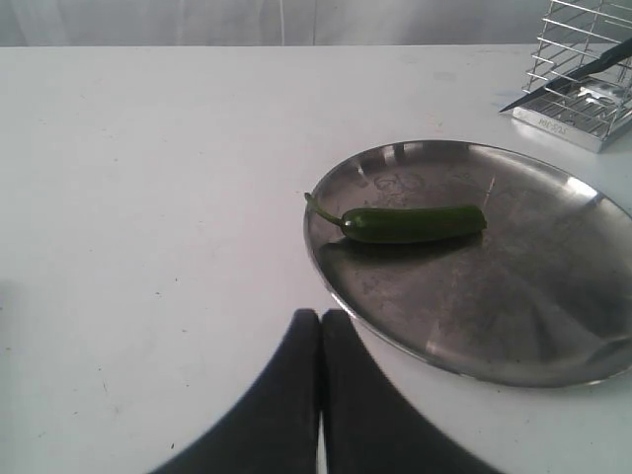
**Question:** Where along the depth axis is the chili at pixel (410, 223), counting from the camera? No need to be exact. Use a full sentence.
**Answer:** In camera coordinates, the chili at pixel (410, 223) has a depth of 0.36 m.

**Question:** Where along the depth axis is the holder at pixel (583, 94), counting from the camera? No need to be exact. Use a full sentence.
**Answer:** In camera coordinates, the holder at pixel (583, 94) has a depth of 0.58 m.

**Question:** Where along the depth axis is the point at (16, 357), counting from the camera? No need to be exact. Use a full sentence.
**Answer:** In camera coordinates, the point at (16, 357) has a depth of 0.28 m.

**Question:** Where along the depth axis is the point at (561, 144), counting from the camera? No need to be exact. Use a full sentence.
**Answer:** In camera coordinates, the point at (561, 144) has a depth of 0.50 m.

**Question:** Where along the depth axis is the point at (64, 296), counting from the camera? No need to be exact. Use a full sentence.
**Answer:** In camera coordinates, the point at (64, 296) has a depth of 0.32 m.

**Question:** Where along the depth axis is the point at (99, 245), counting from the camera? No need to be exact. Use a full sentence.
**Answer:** In camera coordinates, the point at (99, 245) has a depth of 0.35 m.

